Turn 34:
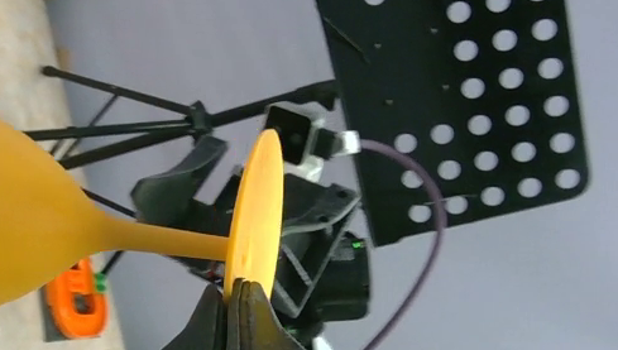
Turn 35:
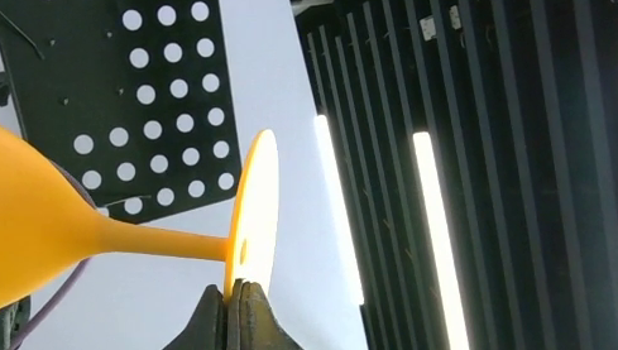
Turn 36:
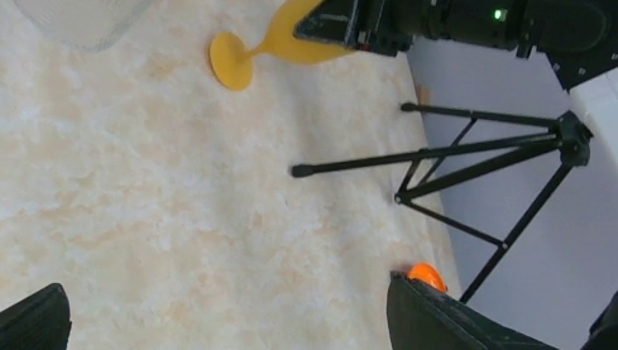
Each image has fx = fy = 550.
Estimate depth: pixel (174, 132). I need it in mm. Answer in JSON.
{"value_mm": 590}

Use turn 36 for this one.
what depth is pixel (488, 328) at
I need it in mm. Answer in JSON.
{"value_mm": 107}

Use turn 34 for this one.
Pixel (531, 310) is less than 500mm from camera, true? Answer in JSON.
{"value": false}

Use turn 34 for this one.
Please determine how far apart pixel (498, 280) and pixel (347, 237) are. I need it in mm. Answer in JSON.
{"value_mm": 492}

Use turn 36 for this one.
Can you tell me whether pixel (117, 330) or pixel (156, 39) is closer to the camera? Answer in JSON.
{"value": "pixel (117, 330)"}

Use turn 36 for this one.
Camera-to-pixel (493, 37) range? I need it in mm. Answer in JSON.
{"value_mm": 457}

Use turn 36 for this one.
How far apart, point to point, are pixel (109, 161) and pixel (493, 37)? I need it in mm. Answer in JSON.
{"value_mm": 355}

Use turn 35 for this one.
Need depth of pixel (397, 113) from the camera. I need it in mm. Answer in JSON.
{"value_mm": 2662}

